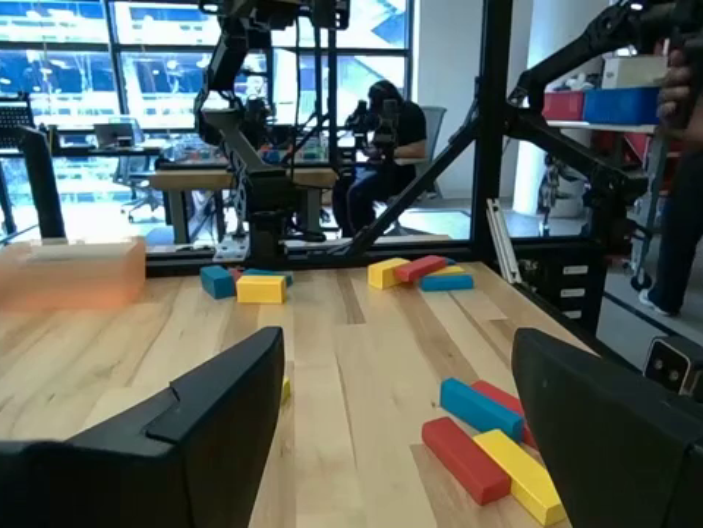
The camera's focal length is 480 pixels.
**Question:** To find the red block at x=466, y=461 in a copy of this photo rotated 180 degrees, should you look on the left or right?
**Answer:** left

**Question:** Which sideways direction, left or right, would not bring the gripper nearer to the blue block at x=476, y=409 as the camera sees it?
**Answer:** left

